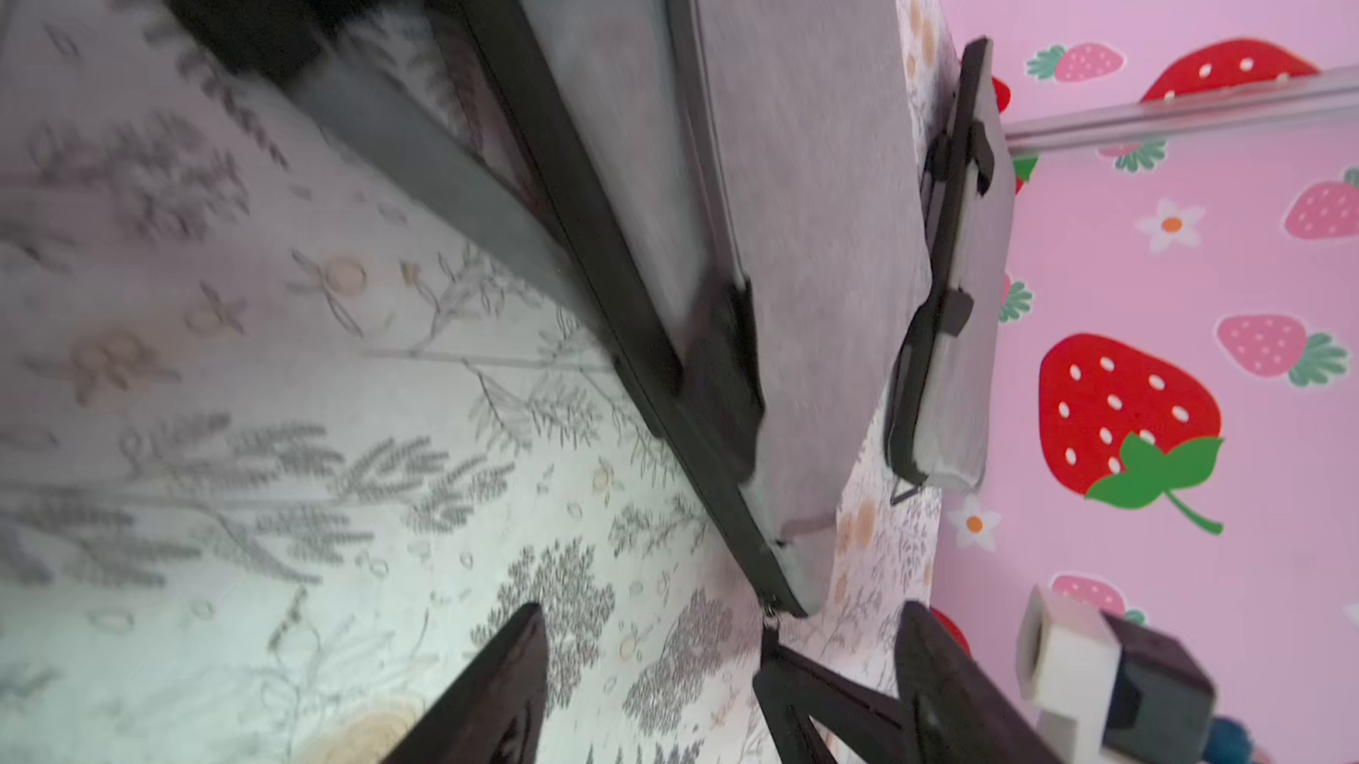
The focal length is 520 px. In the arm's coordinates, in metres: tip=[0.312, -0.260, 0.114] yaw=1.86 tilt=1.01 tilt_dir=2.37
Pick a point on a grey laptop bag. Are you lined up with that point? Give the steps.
Grey laptop bag: at (808, 165)
Spot straight below the gripper: (449, 496)
Error right in the image: about 0.130 m
Error up in the image: about 0.108 m
Image right, in the arm's axes = (cos(yaw), sin(yaw)) = (cos(1.86), sin(1.86)) = (-0.285, 0.958)
Image up, in the arm's axes = (-sin(yaw), cos(yaw)) = (-0.958, -0.285)
Move = error right * image right + error up * image up = 0.130 * (-0.285, 0.958) + 0.108 * (-0.958, -0.285) = (-0.141, 0.094) m
Goal = tip + move = (0.312, -0.260) + (-0.141, 0.094) = (0.171, -0.166) m
Distance to move = sqrt((-0.141)^2 + 0.094^2) = 0.169 m
Lined up (within 0.02 m)? 0.169 >= 0.02, so no
